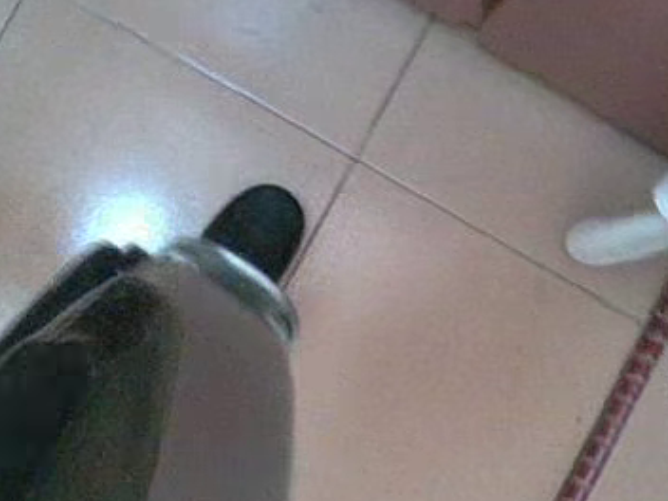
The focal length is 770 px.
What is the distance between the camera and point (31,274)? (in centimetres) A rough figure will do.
61

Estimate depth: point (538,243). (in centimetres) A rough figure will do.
65

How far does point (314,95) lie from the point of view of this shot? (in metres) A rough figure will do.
0.63

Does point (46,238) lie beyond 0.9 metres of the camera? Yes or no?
no

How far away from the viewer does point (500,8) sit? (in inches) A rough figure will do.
21

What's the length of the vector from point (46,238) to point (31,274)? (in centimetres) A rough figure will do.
3

